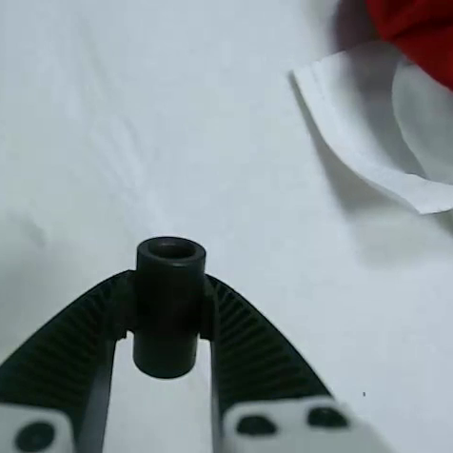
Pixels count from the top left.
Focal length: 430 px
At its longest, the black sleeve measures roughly 4.5 cm.
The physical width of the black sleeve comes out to 2.2 cm.
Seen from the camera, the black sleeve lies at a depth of 12.5 cm.
